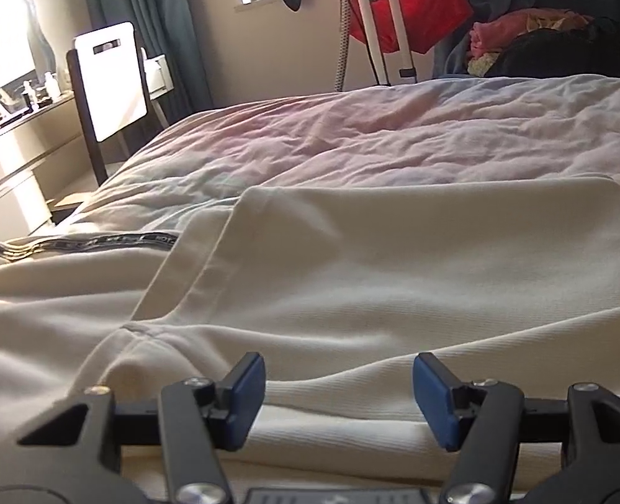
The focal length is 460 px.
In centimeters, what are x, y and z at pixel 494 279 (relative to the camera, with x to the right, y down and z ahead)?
(10.1, 1.5, 24.0)

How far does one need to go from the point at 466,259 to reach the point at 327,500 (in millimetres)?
220

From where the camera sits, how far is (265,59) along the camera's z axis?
5.827 feet

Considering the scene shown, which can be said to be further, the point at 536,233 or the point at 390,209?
the point at 390,209

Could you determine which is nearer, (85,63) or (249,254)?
(249,254)

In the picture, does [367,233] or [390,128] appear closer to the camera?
[367,233]

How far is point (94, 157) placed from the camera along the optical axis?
133.7cm

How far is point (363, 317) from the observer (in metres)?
0.239

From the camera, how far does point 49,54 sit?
60.92 inches

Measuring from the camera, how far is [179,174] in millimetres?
582

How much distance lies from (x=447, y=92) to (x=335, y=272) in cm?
45.0

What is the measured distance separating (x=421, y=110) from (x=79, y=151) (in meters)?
1.427

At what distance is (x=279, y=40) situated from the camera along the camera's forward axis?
1711 millimetres

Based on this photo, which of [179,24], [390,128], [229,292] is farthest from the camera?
[179,24]

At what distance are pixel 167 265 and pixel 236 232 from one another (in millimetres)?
51

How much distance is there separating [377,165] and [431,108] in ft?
0.571

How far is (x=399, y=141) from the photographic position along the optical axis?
50.5 cm

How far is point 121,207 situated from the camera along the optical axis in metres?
0.524

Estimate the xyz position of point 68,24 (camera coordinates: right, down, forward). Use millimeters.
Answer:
(-1088, -1003, 1672)

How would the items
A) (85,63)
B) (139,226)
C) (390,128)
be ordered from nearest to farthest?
(139,226)
(390,128)
(85,63)

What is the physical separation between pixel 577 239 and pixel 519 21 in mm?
1243

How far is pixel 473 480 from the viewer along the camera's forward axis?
0.195 feet

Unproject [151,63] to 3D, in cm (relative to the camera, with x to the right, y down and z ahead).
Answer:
(-64.7, -75.5, 167.5)
